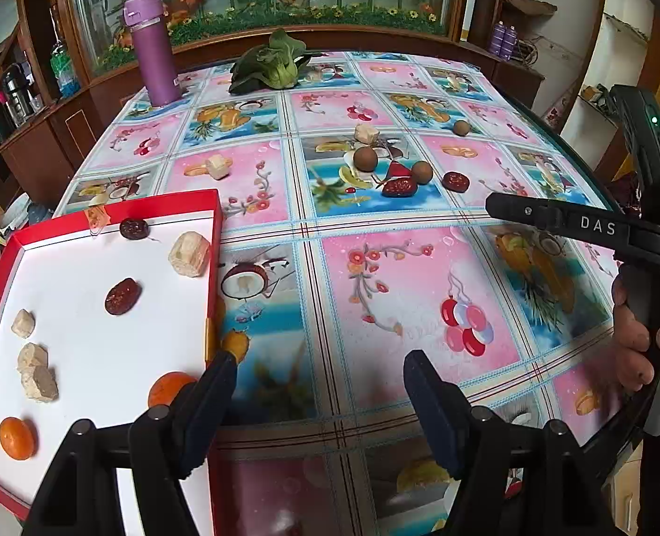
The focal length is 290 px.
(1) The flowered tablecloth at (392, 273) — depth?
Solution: approx. 20.2 centimetres
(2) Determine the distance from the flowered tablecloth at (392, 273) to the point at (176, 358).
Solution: approx. 15.6 centimetres
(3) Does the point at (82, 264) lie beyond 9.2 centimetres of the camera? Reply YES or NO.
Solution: YES
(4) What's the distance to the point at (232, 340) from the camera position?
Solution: approx. 16.9 centimetres
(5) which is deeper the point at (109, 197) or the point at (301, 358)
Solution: the point at (109, 197)
